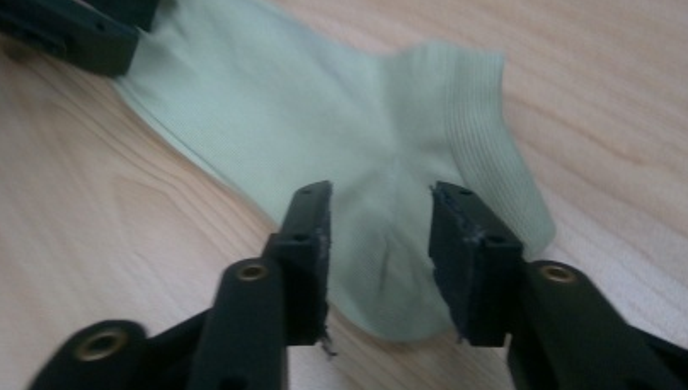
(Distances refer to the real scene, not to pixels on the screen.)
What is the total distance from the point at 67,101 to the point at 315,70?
0.122 metres

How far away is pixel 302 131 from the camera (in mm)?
124

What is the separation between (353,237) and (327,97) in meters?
0.052

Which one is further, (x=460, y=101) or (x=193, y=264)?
(x=193, y=264)

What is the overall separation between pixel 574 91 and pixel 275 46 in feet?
0.379

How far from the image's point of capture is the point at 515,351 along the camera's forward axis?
0.219ft

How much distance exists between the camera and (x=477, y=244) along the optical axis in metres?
0.069

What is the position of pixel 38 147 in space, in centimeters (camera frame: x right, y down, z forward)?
(-13.3, -2.1, 16.1)

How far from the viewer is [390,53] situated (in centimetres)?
15.4

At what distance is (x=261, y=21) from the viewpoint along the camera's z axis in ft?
0.496

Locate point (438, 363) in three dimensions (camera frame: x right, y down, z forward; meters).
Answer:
(0.028, 0.051, 0.111)

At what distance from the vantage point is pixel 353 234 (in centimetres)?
10.0

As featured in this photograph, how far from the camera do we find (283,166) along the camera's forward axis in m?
0.121

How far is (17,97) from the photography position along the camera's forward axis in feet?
0.568

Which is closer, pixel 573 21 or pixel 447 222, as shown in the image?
pixel 447 222

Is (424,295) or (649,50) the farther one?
(649,50)

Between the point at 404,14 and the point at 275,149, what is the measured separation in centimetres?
9.0

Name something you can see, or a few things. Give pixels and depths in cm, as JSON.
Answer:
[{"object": "sock", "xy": [326, 113], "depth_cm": 12.3}]
